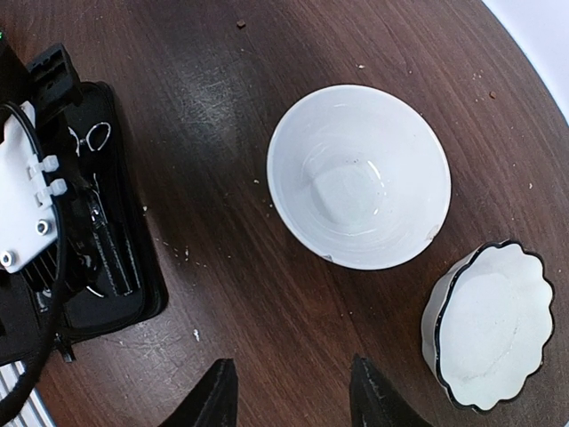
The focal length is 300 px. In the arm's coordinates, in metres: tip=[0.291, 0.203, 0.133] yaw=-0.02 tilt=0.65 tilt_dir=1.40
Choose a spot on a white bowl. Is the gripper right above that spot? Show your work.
White bowl: at (358, 173)
Going straight down, the gripper lands at: (275, 324)
Gap right in the picture ≈ 0.065 m
Gap up in the picture ≈ 0.112 m
Picture right, in the arm's axes = (cos(yaw), sin(yaw)) = (cos(-0.02), sin(-0.02)) = (1.000, -0.020)
Picture up, in the arm's axes = (-sin(yaw), cos(yaw)) = (0.020, 1.000)
Move = gap right * picture right + gap up * picture up = 0.065 * (1.000, -0.020) + 0.112 * (0.020, 1.000) = (0.067, 0.111) m
New position = tip + move = (0.291, 0.203) + (0.067, 0.111) = (0.358, 0.314) m
Length of the move = sqrt(0.067^2 + 0.111^2) = 0.130 m
Lined up (within 0.02 m)? 0.130 >= 0.02, so no
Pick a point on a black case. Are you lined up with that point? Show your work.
Black case: at (92, 316)
Going straight down, the gripper lands at: (275, 324)
Gap right in the picture ≈ -0.144 m
Gap up in the picture ≈ -0.002 m
Picture right, in the arm's axes = (cos(yaw), sin(yaw)) = (cos(-0.02), sin(-0.02)) = (1.000, -0.020)
Picture up, in the arm's axes = (-sin(yaw), cos(yaw)) = (0.020, 1.000)
Move = gap right * picture right + gap up * picture up = -0.144 * (1.000, -0.020) + (-0.002) * (0.020, 1.000) = (-0.144, 0.001) m
New position = tip + move = (0.291, 0.203) + (-0.144, 0.001) = (0.147, 0.204) m
Length of the move = sqrt((-0.144)^2 + 0.001^2) = 0.144 m
Lined up (within 0.02 m)? 0.144 >= 0.02, so no
